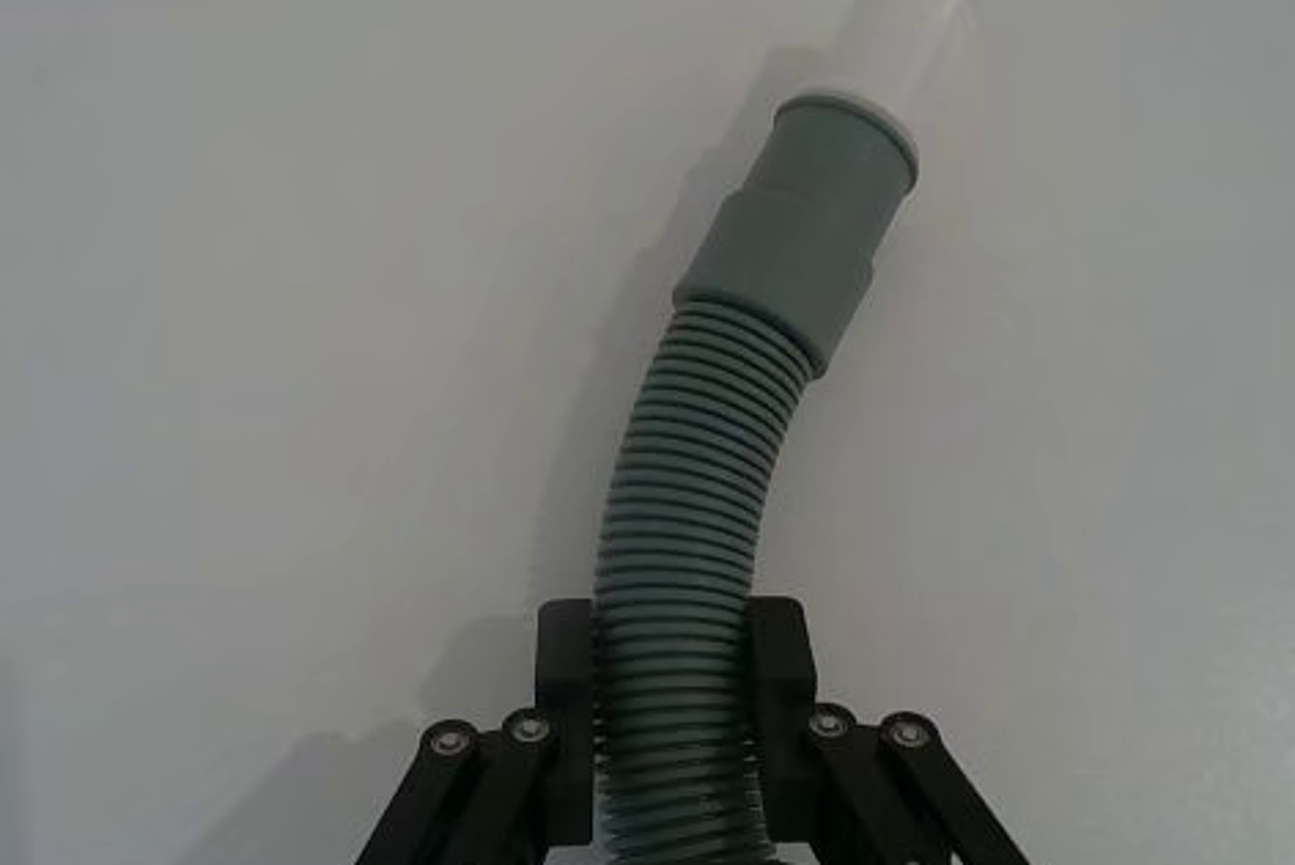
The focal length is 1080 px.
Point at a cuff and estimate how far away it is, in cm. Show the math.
Location: (813, 207)
Edges: (741, 186), (874, 257)
Size in the image = sqrt((874 - 741)^2 + (257 - 186)^2) = 151 px
Actual size ≈ 2.3 cm
Depth = focal length * actual size / size in the image = 1080 * 2.3 / 151 = 16.5 cm
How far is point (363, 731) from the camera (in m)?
0.150
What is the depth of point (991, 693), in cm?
15.7
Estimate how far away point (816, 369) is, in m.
0.164
